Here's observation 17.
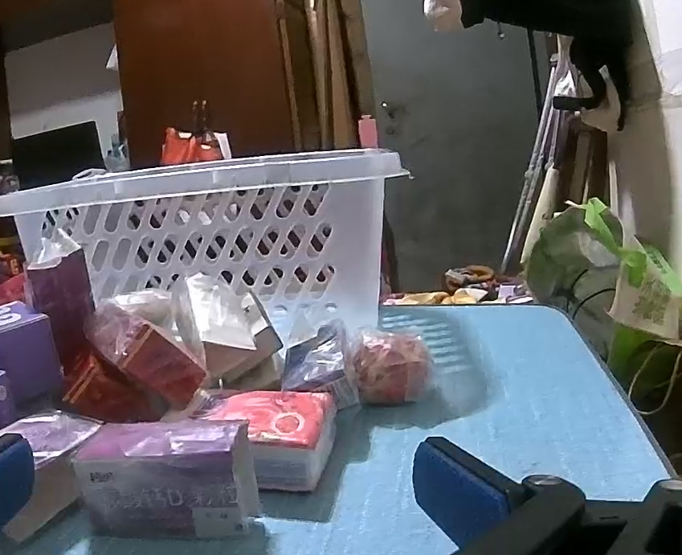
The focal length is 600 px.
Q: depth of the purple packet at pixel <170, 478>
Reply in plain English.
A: 198 millimeters or so.
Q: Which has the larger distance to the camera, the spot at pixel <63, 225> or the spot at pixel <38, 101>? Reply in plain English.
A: The spot at pixel <38, 101> is more distant.
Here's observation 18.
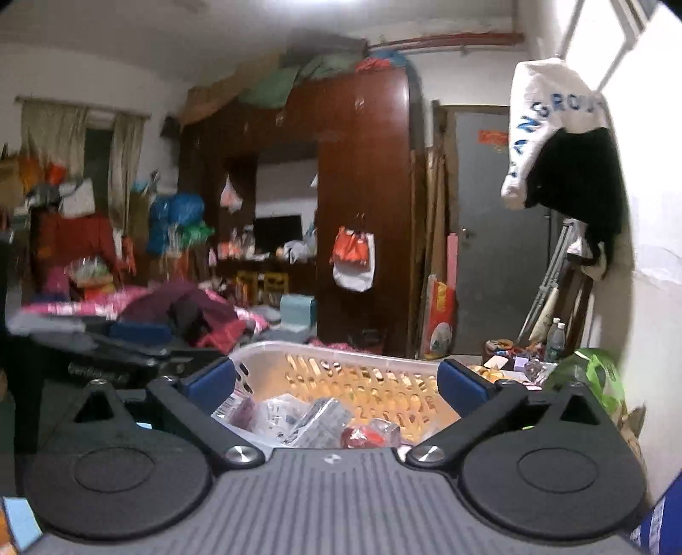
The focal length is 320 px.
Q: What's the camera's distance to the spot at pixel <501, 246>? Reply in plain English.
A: Depth: 2247 millimeters.
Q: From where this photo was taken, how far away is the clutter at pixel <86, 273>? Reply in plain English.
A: I'd estimate 2194 millimeters.
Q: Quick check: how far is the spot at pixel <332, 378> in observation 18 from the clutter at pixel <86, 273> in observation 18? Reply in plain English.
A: Estimated: 2912 millimeters.
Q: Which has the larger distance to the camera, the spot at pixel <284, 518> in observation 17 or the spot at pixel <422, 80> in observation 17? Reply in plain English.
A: The spot at pixel <422, 80> in observation 17 is the farther one.
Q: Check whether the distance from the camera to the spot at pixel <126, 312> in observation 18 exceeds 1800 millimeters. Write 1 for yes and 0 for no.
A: 0
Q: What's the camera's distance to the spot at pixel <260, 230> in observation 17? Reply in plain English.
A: Maybe 368 millimeters.
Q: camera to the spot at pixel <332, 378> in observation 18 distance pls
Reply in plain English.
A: The spot at pixel <332, 378> in observation 18 sits about 380 millimeters away.
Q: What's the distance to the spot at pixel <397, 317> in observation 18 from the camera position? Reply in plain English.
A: That's 2352 millimeters.
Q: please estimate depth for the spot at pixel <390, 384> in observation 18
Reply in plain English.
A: Close to 356 millimeters.
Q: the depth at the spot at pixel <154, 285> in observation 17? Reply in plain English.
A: Maybe 383 millimeters.
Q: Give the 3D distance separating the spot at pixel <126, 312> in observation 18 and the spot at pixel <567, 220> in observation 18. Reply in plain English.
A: Approximately 2165 millimeters.
